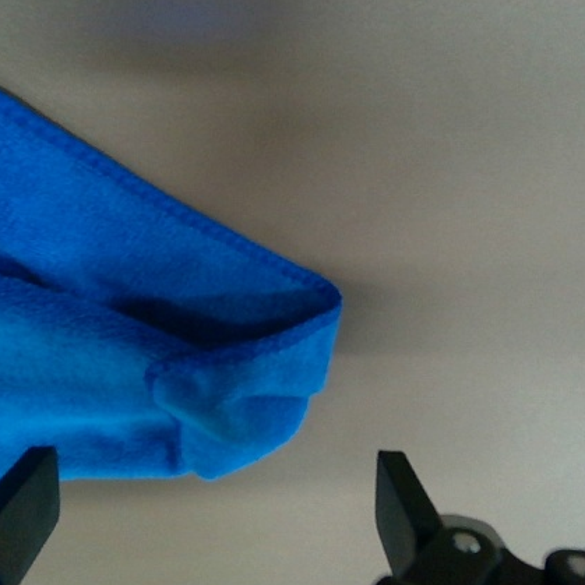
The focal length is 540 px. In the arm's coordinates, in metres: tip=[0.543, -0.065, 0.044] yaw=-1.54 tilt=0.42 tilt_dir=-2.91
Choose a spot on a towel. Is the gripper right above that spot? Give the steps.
Towel: pixel (225, 388)
Spot straight below the gripper: (221, 444)
Gap right in the image ≈ 0.002 m
Gap up in the image ≈ 0.021 m
Image right, in the arm's axes = (cos(yaw), sin(yaw)) = (cos(-1.54), sin(-1.54)) = (0.031, -1.000)
Image up, in the arm's axes = (-sin(yaw), cos(yaw)) = (1.000, 0.031)
Move = gap right * image right + gap up * image up = 0.002 * (0.031, -1.000) + 0.021 * (1.000, 0.031) = (0.021, -0.001) m
Target = tip + move = (0.543, -0.065) + (0.021, -0.001) = (0.564, -0.066) m
Distance to move = sqrt(0.021^2 + (-0.001)^2) = 0.021 m
Lined up (within 0.02 m)? 0.021 >= 0.02, so no
